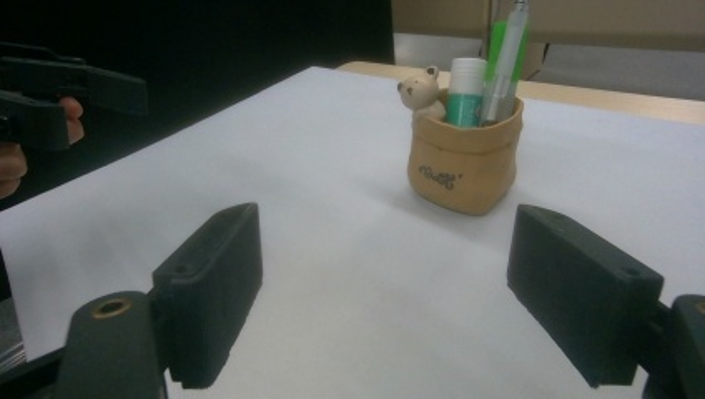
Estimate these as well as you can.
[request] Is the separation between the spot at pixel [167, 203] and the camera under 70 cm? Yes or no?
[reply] yes
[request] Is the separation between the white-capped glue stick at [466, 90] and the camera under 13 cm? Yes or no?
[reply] no
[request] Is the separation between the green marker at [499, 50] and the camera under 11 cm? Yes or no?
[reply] no
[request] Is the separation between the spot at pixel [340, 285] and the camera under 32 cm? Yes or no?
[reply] yes
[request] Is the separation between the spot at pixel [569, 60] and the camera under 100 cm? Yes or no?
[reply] no
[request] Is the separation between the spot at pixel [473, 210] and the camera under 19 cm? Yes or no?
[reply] no
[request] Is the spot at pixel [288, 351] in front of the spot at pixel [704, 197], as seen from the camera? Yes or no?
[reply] yes
